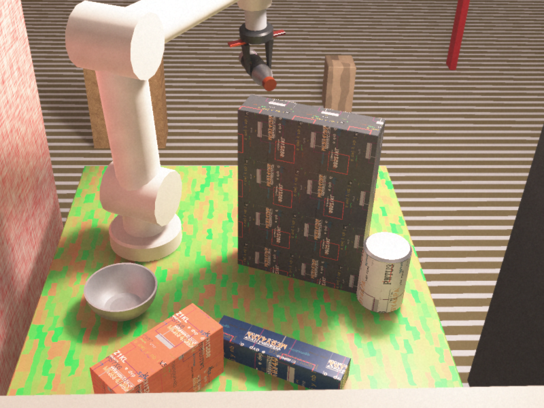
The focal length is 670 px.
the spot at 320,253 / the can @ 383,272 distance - 11.3 cm
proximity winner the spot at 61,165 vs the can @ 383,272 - The can @ 383,272
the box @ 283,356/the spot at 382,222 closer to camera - The box @ 283,356
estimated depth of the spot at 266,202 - 104.3 cm
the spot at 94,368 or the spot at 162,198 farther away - The spot at 162,198
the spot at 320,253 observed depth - 106.3 cm
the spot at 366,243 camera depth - 101.8 cm
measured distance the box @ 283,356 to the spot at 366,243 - 22.1 cm
